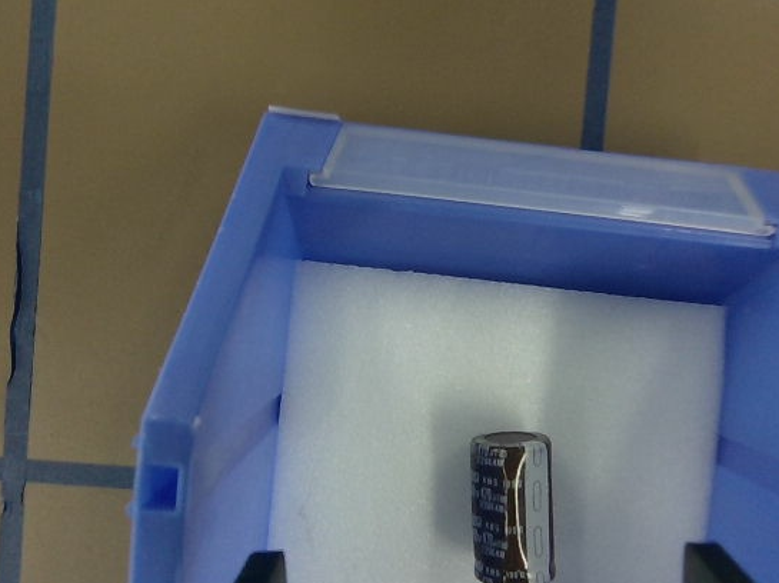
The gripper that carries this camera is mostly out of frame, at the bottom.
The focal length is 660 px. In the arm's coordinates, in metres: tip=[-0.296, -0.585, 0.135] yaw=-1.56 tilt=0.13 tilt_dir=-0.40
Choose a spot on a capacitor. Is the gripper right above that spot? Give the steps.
Capacitor: at (510, 460)
Spot straight below the gripper: (448, 471)
Error right in the picture ≈ 0.021 m
Error up in the picture ≈ 0.009 m
Picture right, in the arm's axes = (cos(yaw), sin(yaw)) = (cos(-1.56), sin(-1.56)) = (0.011, -1.000)
Picture up, in the arm's axes = (-sin(yaw), cos(yaw)) = (1.000, 0.011)
Move = error right × picture right + error up × picture up = 0.021 × (0.011, -1.000) + 0.009 × (1.000, 0.011) = (0.009, -0.021) m
New position = tip + move = (-0.296, -0.585) + (0.009, -0.021) = (-0.287, -0.606) m
Length of the move = √(0.009² + (-0.021)²) = 0.023 m
Lined up (within 0.02 m)? 0.023 ≥ 0.02, so no
